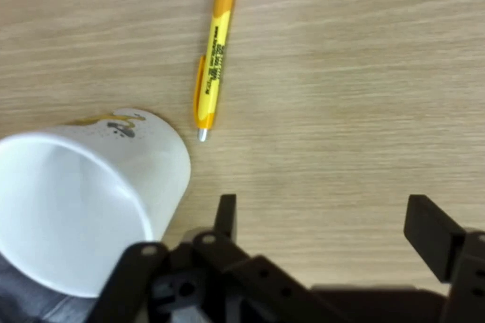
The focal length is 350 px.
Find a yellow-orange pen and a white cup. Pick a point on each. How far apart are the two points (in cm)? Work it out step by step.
Yellow-orange pen: at (212, 66), depth ≈ 19.9 cm
White cup: at (149, 155), depth ≈ 18.0 cm
Gap in the image plane ≈ 6.1 cm
Depth gap = 19.9 - 18.0 = 1.9 cm
Distance = sqrt(gap in the image plane^2 + depth gap^2) = sqrt(6.1^2 + 1.9^2) = 6.4 cm
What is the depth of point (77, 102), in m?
0.233
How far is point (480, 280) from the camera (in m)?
0.090
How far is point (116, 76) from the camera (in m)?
0.221
